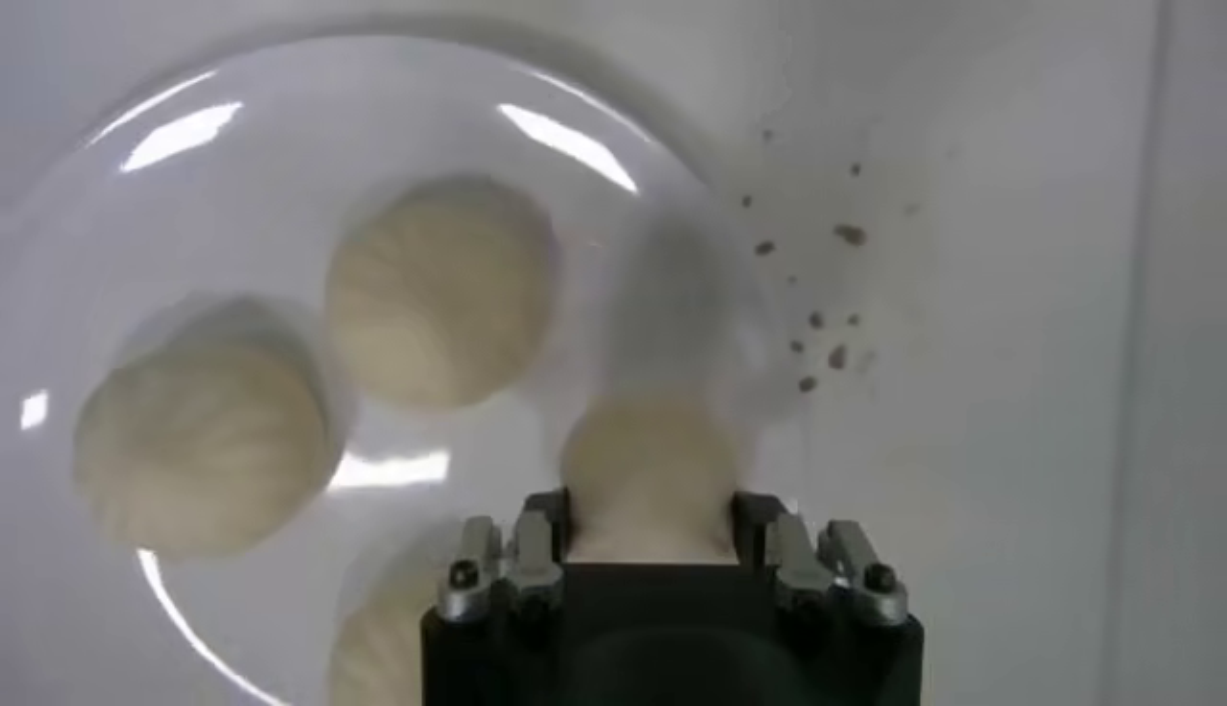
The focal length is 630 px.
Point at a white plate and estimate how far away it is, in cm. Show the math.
Pixel: (185, 221)
Edge pixels: (22, 488), (708, 192)
Span in pixels = sqrt((708 - 22)**2 + (488 - 192)**2) = 747 px
True span ~ 28.6 cm
Depth = focal length * true span / span in pixels = 630 * 28.6 / 747 = 24.1 cm
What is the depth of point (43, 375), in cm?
23.2
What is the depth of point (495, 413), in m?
0.27
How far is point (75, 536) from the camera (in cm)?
24.2
